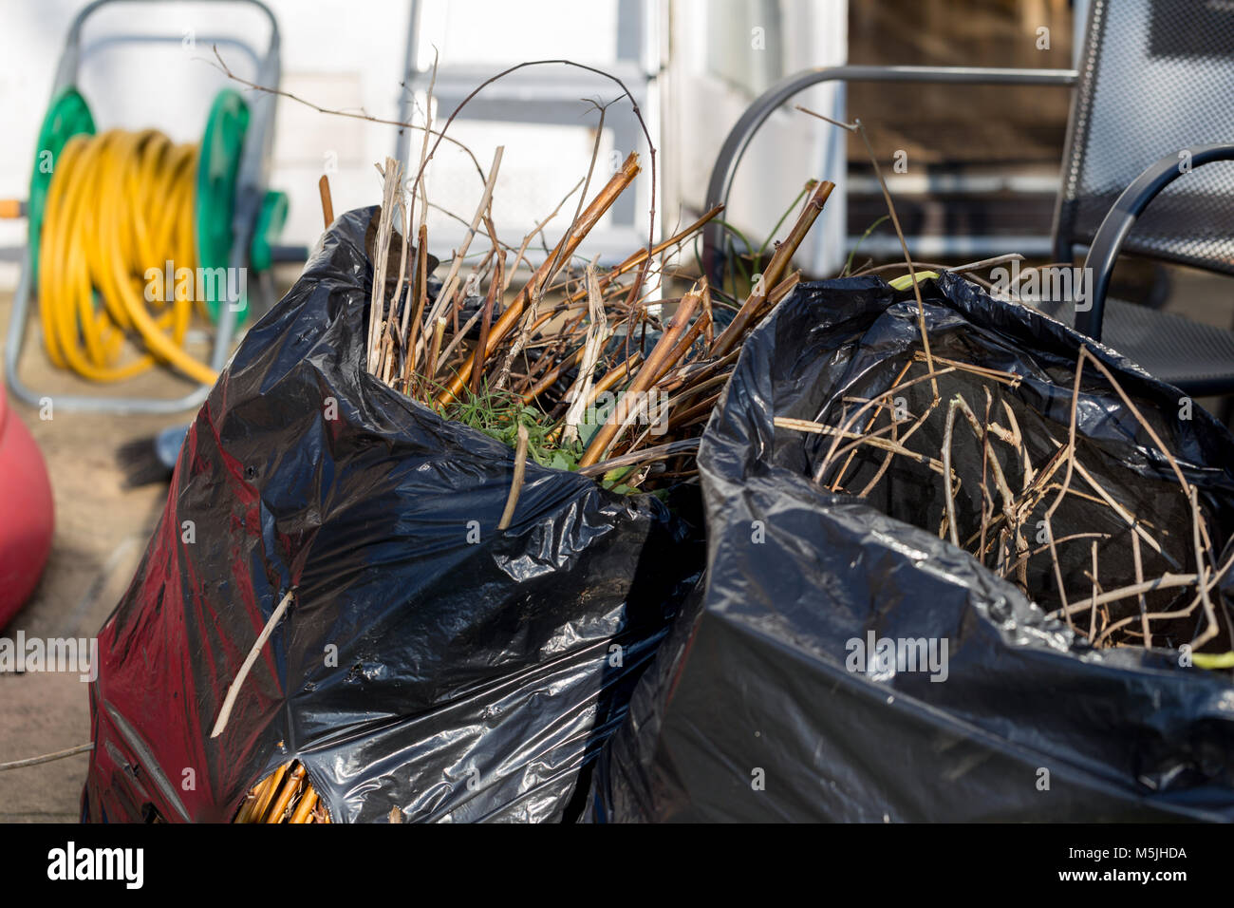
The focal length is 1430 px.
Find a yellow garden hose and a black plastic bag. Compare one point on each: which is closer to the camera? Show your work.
Yellow garden hose: pixel (118, 251), depth: about 222.7 cm
Black plastic bag: pixel (374, 599), depth: about 102.5 cm
Comparison: 102.5 < 222.7
Answer: black plastic bag
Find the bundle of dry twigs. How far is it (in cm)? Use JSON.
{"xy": [567, 337], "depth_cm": 122.4}
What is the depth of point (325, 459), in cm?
103.4
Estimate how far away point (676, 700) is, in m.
0.92
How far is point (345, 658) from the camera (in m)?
1.03
